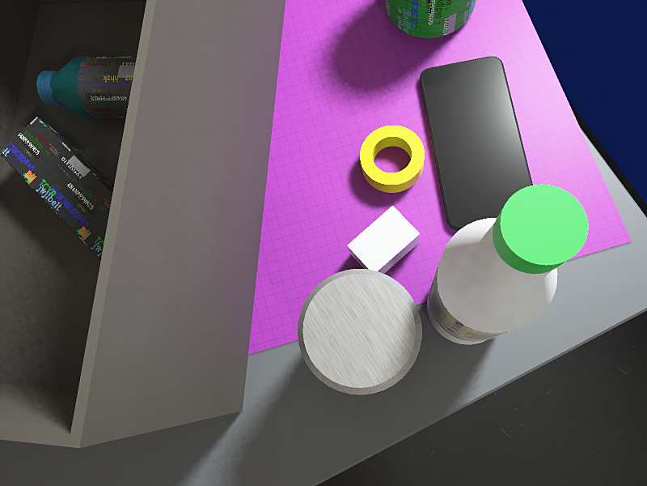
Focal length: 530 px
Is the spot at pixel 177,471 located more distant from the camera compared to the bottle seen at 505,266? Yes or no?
yes
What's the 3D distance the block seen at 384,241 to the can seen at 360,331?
110 mm
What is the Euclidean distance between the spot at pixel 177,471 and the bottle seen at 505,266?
323 mm
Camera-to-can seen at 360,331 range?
309 mm
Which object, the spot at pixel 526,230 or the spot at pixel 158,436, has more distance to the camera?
the spot at pixel 158,436
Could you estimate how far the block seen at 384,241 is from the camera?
402 mm
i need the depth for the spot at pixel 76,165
445 mm
